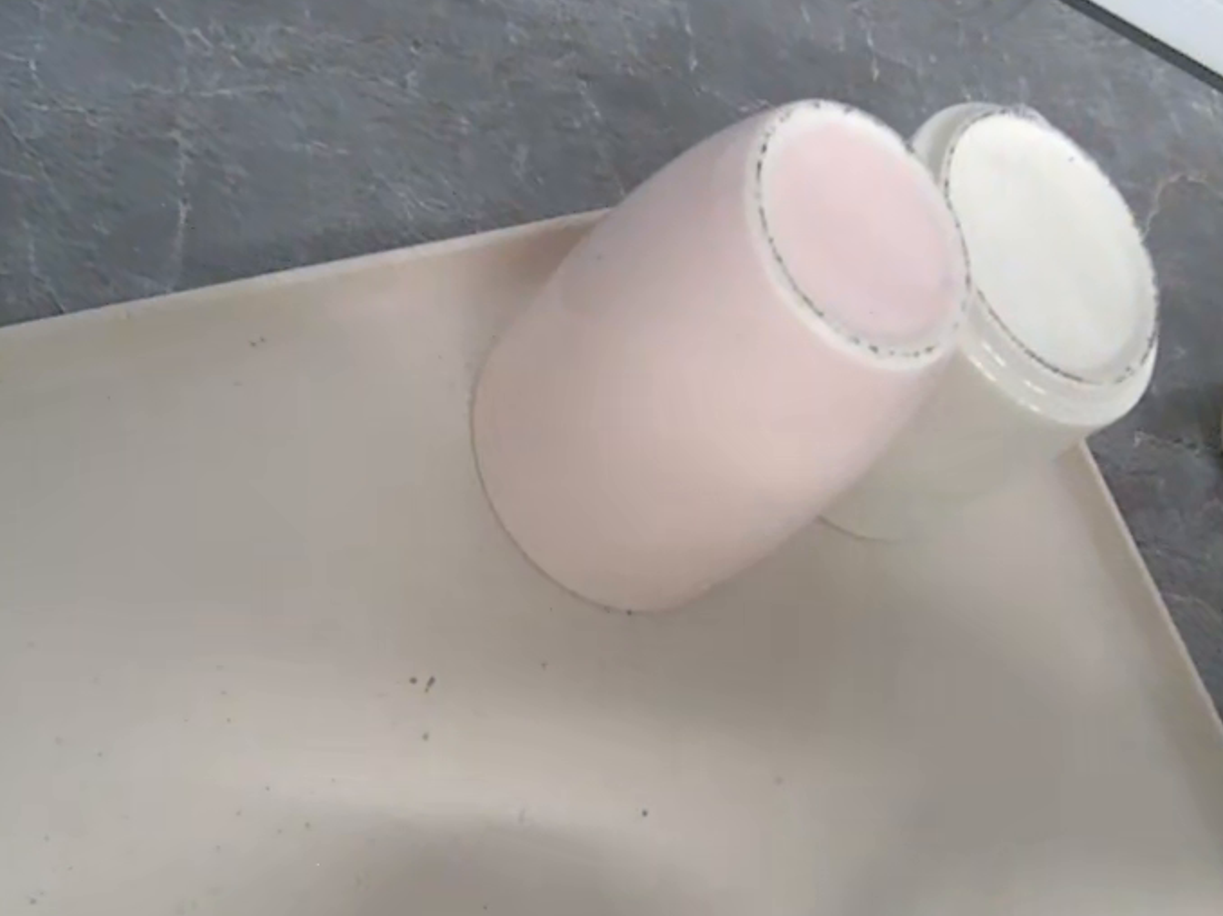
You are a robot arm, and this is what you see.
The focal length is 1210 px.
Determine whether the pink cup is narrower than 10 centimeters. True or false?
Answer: True
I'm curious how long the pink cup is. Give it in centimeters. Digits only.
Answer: 11.8
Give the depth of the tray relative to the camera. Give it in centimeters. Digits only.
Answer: 22.2
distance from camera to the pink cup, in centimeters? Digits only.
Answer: 22.7
